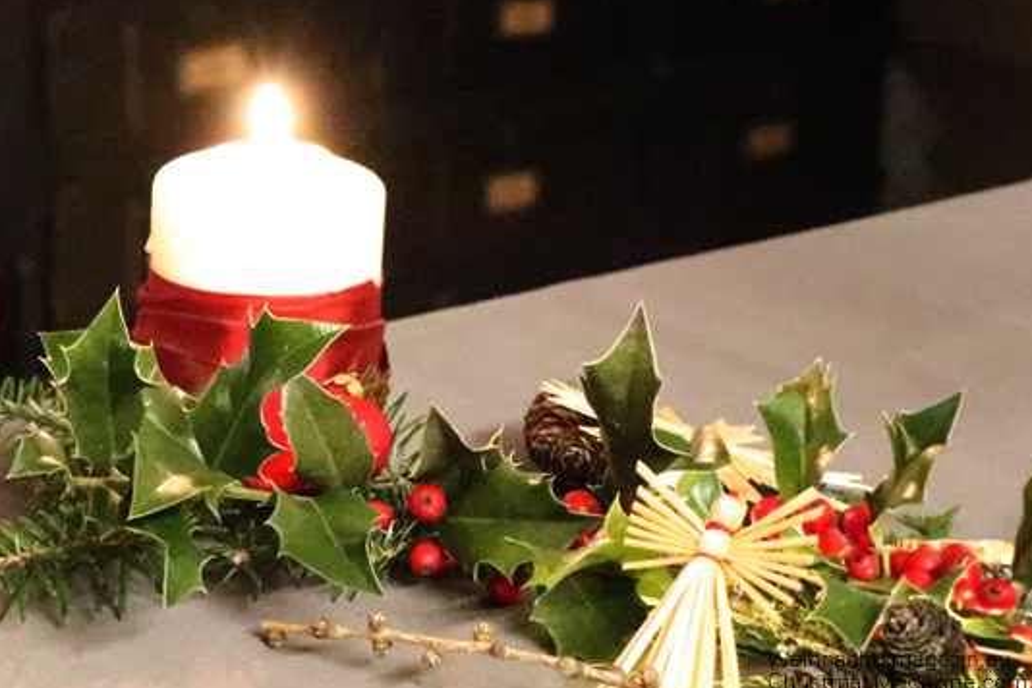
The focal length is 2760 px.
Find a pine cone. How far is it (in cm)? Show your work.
Position in the image: (563, 443)
Opposite edges: (530, 404), (600, 482)
Apparent size = √((600 − 530)² + (482 − 404)²) = 105 px
Actual size ≈ 3.3 cm
Distance = focal length × actual size / apparent size = 2760 × 3.3 / 105 = 86.7 cm
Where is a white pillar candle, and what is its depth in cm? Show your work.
Position in the image: (267, 215)
Opposite edges: (153, 213), (381, 217)
Apparent size = √((381 − 153)² + (217 − 213)²) = 228 px
Actual size ≈ 7.2 cm
Distance = focal length × actual size / apparent size = 2760 × 7.2 / 228 = 87.2 cm
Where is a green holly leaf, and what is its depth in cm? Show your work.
Position in the image: (629, 404)
Opposite edges: (630, 501), (634, 312)
Apparent size = √((634 − 630)² + (501 − 312)²) = 189 px
Actual size ≈ 5.7 cm
Distance = focal length × actual size / apparent size = 2760 × 5.7 / 189 = 83.2 cm
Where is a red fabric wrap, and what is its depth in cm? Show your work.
Position in the image: (229, 329)
Opposite edges: (134, 329), (381, 329)
Apparent size = 381 − 134 = 247 px
Actual size ≈ 7.8 cm
Distance = focal length × actual size / apparent size = 2760 × 7.8 / 247 = 87.2 cm
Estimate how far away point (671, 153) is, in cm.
272.9
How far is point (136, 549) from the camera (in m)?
0.816
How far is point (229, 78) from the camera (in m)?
2.346
